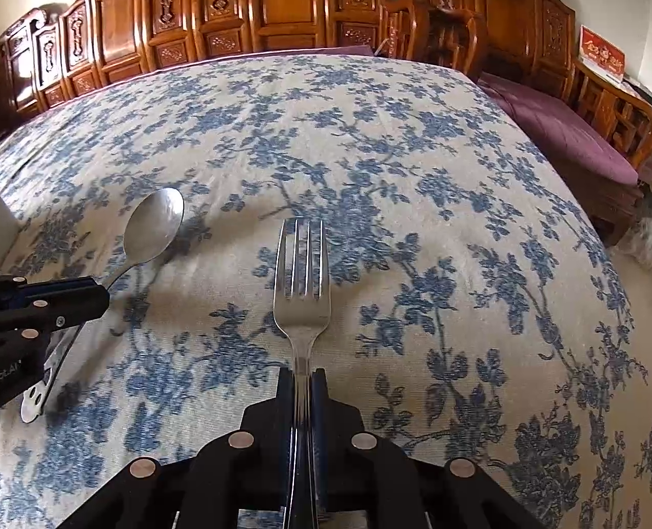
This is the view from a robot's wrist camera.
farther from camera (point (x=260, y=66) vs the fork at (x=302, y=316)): point (x=260, y=66)
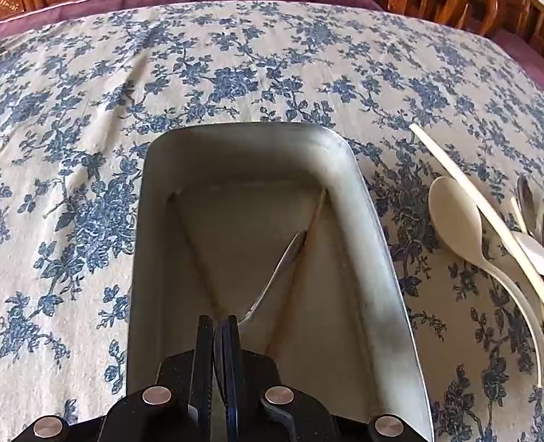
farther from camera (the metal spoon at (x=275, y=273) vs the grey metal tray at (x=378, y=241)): metal spoon
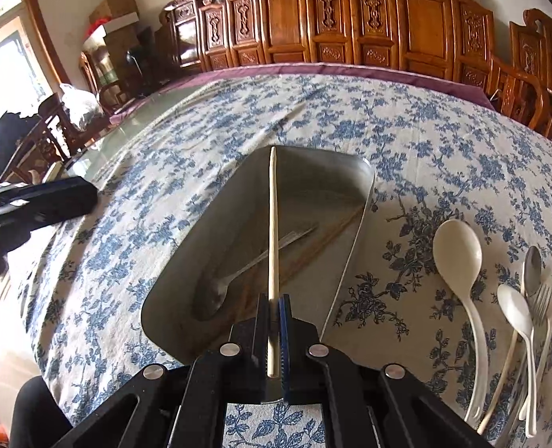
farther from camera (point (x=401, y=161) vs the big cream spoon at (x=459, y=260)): point (x=401, y=161)
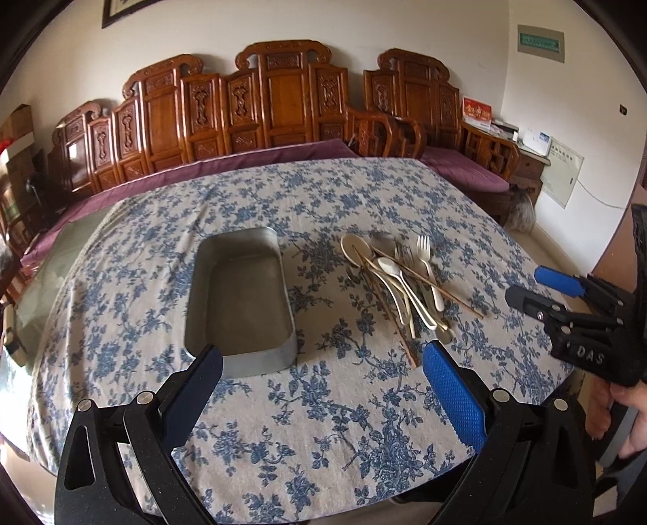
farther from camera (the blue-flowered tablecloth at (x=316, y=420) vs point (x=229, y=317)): point (x=229, y=317)
